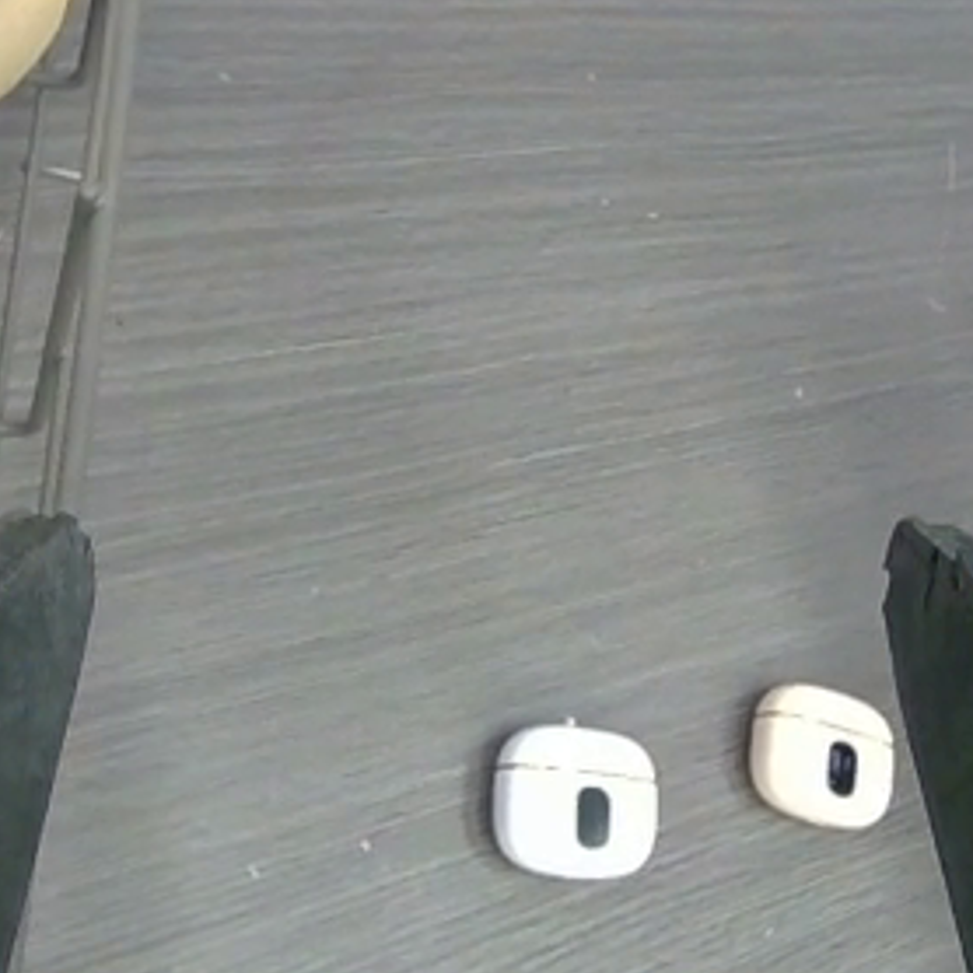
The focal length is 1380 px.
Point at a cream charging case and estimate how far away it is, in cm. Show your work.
Location: (820, 747)
Endpoints: (812, 825), (831, 690)
Size in the image = sqrt((831 - 812)^2 + (825 - 690)^2) = 136 px
Actual size: about 4.6 cm
Distance from the camera = focal length * actual size / size in the image = 1380 * 4.6 / 136 = 46.7 cm
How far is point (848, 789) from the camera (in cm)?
46.0
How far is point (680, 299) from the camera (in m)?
0.54
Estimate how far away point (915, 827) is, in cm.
49.4
